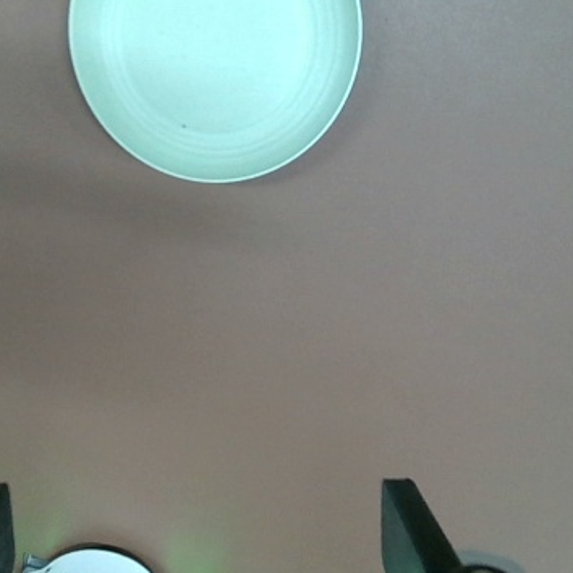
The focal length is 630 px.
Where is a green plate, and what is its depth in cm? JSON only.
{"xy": [214, 29], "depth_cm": 49.7}
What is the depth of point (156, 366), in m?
0.61
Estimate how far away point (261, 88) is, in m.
0.51
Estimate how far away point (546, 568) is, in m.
0.68
